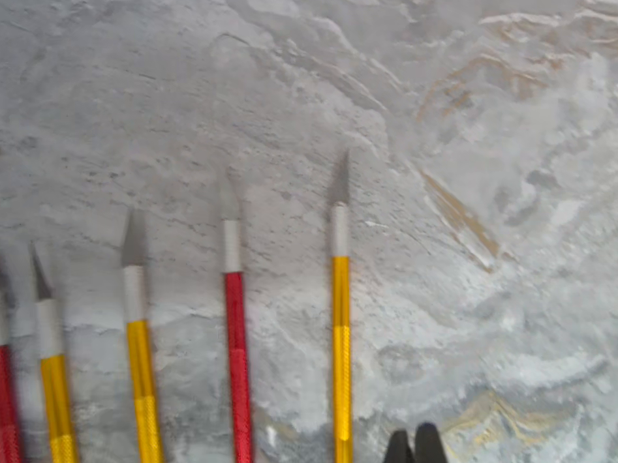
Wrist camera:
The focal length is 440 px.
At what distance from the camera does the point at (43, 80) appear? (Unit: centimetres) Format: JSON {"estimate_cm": 21.1}
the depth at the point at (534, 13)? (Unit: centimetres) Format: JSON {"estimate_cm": 18.5}
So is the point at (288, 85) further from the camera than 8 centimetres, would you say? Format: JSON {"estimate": true}
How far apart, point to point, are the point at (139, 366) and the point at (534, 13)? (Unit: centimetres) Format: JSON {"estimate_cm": 22.2}
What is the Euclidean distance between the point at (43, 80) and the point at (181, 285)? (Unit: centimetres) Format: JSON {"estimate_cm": 10.0}
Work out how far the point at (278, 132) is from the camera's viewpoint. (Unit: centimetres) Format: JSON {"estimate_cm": 19.7}
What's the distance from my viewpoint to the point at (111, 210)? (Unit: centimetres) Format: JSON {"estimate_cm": 20.3}
